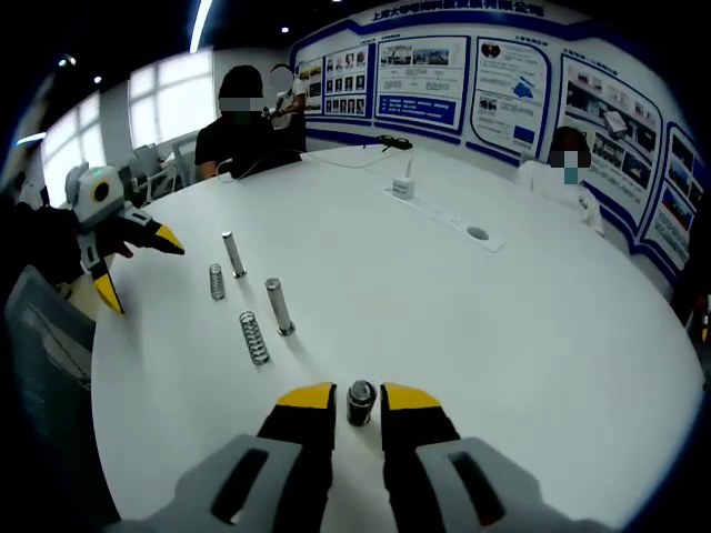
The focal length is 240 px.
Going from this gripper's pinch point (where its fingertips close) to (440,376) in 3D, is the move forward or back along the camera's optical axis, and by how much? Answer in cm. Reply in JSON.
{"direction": "forward", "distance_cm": 4.5}

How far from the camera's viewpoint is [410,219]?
37.6 centimetres

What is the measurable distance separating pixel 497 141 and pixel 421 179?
166.1 cm

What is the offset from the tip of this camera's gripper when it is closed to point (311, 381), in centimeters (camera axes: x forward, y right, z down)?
(4.0, -4.1, 2.1)

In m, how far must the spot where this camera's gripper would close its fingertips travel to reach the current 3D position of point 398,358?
0.07

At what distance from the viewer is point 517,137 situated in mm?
1348

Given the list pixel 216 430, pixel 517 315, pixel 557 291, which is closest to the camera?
pixel 216 430

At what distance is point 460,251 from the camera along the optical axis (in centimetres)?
31.0

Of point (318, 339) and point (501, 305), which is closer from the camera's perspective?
point (318, 339)

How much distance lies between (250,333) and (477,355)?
205 millimetres

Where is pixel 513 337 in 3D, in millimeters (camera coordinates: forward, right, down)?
(198, 159, 65)

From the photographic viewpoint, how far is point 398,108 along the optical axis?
83.40 inches

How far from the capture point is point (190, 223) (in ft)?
1.18

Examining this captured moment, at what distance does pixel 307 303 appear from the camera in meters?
0.23

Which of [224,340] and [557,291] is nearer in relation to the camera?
[224,340]

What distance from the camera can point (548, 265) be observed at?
0.983ft

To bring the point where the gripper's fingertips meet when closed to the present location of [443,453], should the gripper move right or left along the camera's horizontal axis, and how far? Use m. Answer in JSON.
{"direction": "right", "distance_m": 0.019}

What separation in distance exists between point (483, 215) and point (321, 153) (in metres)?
0.60

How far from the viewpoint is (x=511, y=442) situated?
0.12m

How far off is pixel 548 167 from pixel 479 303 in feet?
3.59

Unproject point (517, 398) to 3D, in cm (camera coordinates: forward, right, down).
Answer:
(14.8, 13.6, 10.8)

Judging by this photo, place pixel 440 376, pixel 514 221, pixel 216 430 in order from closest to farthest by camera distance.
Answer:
pixel 216 430 → pixel 440 376 → pixel 514 221

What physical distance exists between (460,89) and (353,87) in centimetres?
159.4

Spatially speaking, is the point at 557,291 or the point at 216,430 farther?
the point at 557,291

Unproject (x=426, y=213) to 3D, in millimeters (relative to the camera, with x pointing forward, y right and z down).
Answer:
(395, 117, -107)

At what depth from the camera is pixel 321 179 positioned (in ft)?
1.72

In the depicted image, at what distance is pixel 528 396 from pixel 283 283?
273mm
